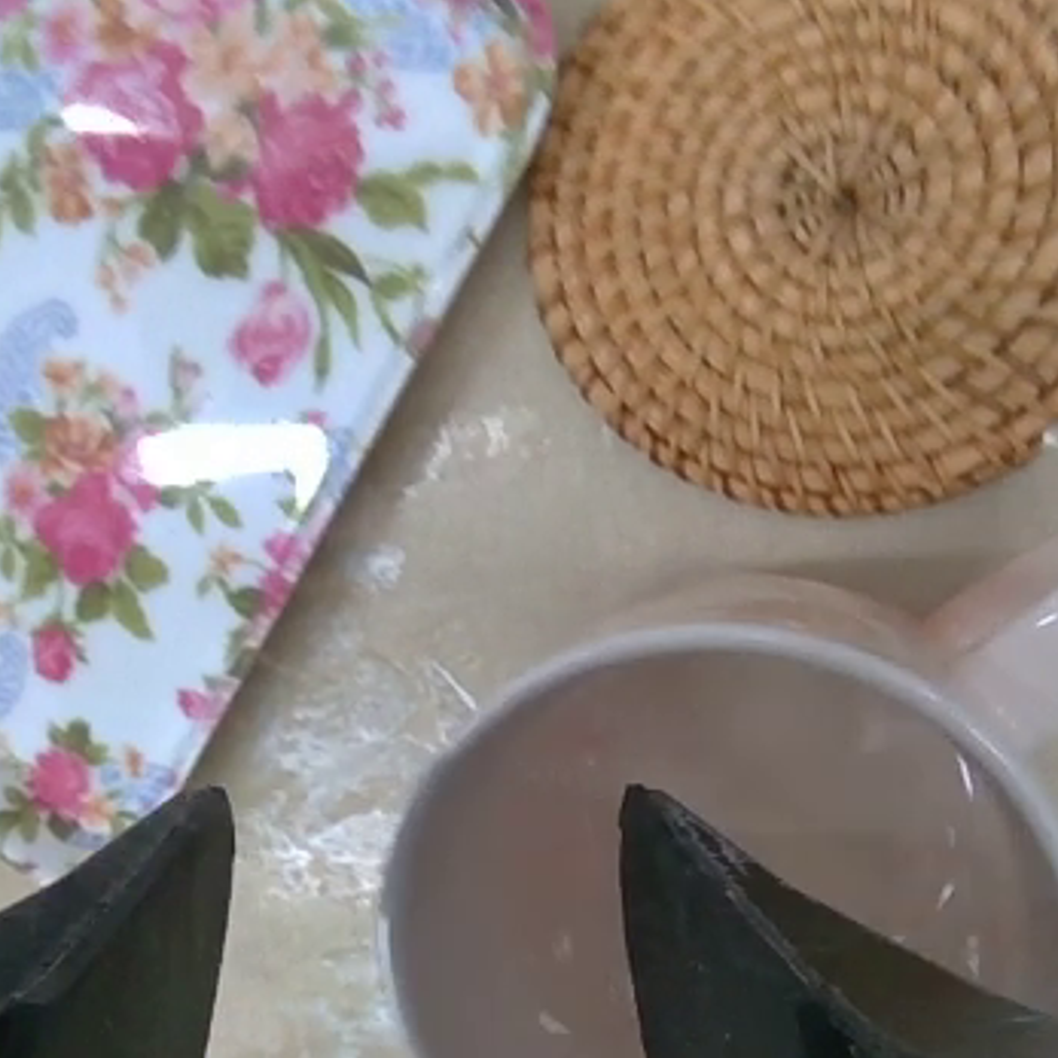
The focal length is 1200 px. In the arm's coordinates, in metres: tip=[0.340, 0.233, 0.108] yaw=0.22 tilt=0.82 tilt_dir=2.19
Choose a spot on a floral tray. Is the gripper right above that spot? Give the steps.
Floral tray: at (50, 245)
Where the gripper would land: (603, 706)
Gap right in the picture ≈ -0.120 m
Gap up in the picture ≈ 0.094 m
Picture right, in the arm's axes = (cos(yaw), sin(yaw)) = (cos(0.22), sin(0.22)) = (0.976, 0.218)
Picture up, in the arm's axes = (-sin(yaw), cos(yaw)) = (-0.218, 0.976)
Move = gap right × picture right + gap up × picture up = -0.120 × (0.976, 0.218) + 0.094 × (-0.218, 0.976) = (-0.138, 0.066) m
Goal = tip + move = (0.340, 0.233) + (-0.138, 0.066) = (0.202, 0.299) m
Distance to move = √((-0.138)² + 0.066²) = 0.153 m
Lined up (within 0.02 m)? 0.153 ≥ 0.02, so no
